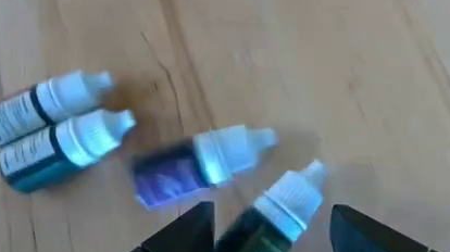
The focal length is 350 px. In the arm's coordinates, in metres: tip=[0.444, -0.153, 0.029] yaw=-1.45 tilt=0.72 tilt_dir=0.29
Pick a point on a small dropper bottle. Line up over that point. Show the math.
Small dropper bottle: at (264, 231)
Going straight down, the gripper lands at: (279, 221)
Error right in the picture: about -0.004 m
Error up in the picture: about -0.003 m
Picture right, in the arm's axes = (cos(yaw), sin(yaw)) = (cos(-1.45), sin(-1.45)) = (0.121, -0.993)
Picture up, in the arm's axes = (-sin(yaw), cos(yaw)) = (0.993, 0.121)
Move = error right * picture right + error up * picture up = -0.004 * (0.121, -0.993) + (-0.003) * (0.993, 0.121) = (-0.003, 0.004) m
Target = tip + move = (0.444, -0.153) + (-0.003, 0.004) = (0.441, -0.149) m
Length of the move = sqrt((-0.003)^2 + 0.004^2) = 0.005 m
Already lined up (within 0.02 m)? 0.005 < 0.02, so yes
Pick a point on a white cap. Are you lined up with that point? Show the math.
White cap: at (230, 146)
Going straight down, the gripper lands at: (279, 221)
Error right in the picture: about -0.015 m
Error up in the picture: about 0.025 m
Picture right, in the arm's axes = (cos(yaw), sin(yaw)) = (cos(-1.45), sin(-1.45)) = (0.121, -0.993)
Picture up, in the arm's axes = (-sin(yaw), cos(yaw)) = (0.993, 0.121)
Move = error right * picture right + error up * picture up = -0.015 * (0.121, -0.993) + 0.025 * (0.993, 0.121) = (0.023, 0.018) m
Target = tip + move = (0.444, -0.153) + (0.023, 0.018) = (0.467, -0.135) m
Length of the move = sqrt(0.023^2 + 0.018^2) = 0.029 m
Lined up (within 0.02 m)? 0.029 >= 0.02, so no
